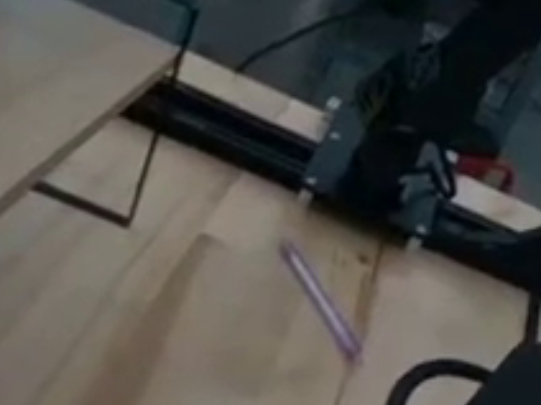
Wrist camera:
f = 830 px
The camera is separated from point (95,52) by five hundred fifty-four millimetres.
Between point (29,273) and point (133,146), the one closer to the camera is point (29,273).
The z-distance from the camera to point (8,36) is five hundred thirty-one millimetres.
